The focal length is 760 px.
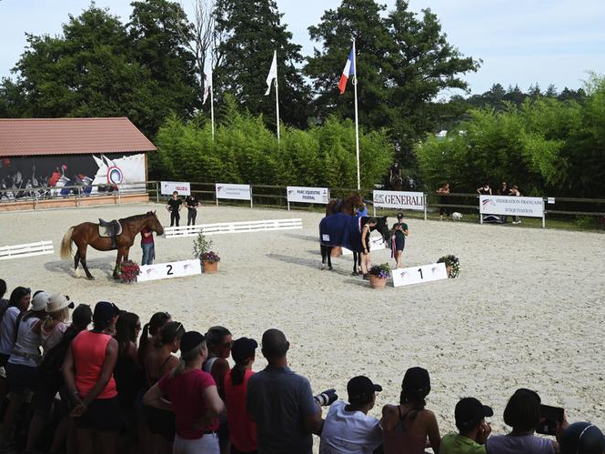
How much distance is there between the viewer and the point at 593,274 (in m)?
15.4

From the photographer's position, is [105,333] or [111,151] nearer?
[105,333]

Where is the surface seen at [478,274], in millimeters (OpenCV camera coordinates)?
(3662, 987, 15921)

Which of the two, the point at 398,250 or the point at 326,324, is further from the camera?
the point at 398,250

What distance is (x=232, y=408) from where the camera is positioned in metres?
4.78

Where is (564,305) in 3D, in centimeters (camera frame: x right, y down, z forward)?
(439, 131, 1281)

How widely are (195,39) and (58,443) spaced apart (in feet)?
167

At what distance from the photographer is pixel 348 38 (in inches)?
1863

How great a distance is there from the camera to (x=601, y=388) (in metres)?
8.50

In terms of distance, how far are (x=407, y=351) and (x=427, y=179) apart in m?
19.8

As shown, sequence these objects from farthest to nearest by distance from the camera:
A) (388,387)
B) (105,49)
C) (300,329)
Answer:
(105,49)
(300,329)
(388,387)

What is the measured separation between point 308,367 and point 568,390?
312cm

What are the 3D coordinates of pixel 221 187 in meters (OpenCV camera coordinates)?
(-3.53, -1.71, 33.20)

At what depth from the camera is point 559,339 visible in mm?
10654

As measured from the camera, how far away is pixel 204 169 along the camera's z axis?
3741cm

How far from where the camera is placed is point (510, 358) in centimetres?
984

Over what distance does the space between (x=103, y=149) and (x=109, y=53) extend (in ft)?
46.8

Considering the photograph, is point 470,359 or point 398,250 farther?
point 398,250

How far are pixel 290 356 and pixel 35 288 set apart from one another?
7.74 m

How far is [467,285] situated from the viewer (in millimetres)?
14824

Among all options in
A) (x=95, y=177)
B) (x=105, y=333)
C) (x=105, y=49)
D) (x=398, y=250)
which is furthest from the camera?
(x=105, y=49)

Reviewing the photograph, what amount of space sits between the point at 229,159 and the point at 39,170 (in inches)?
358

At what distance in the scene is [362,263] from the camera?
52.8 ft
